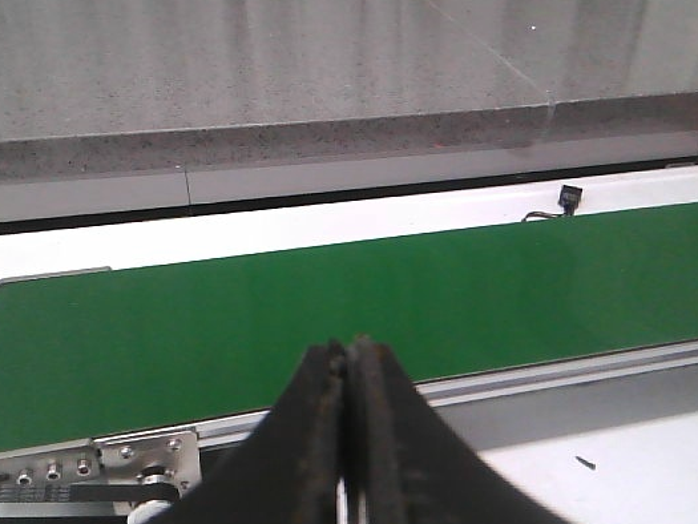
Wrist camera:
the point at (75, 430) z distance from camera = 35.2 centimeters
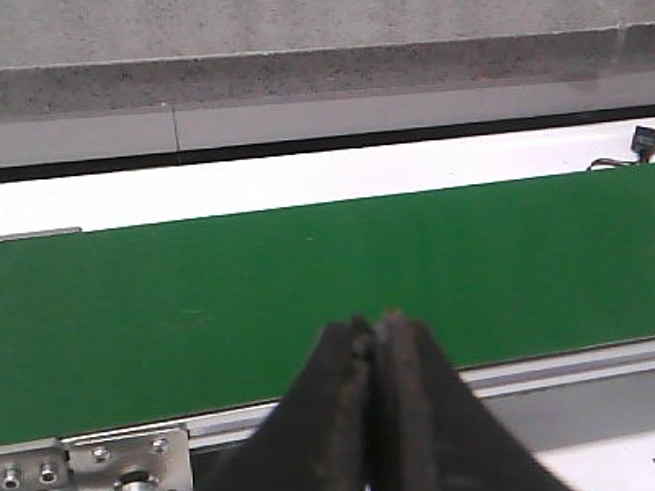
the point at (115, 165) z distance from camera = 66.3 centimeters
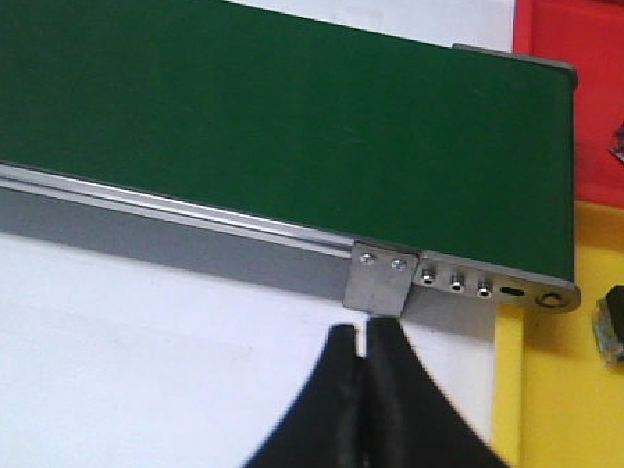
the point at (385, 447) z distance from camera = 8.1 centimeters
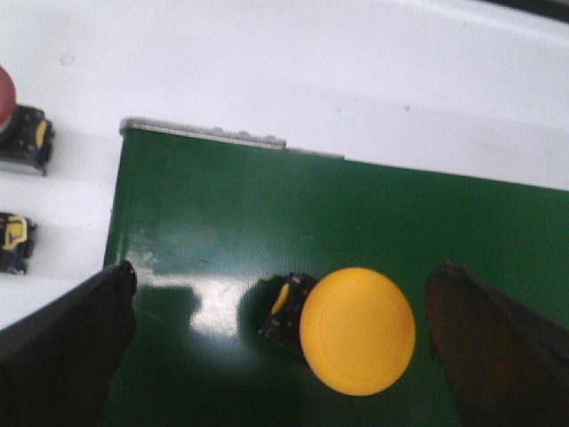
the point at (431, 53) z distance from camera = 34.5 centimeters
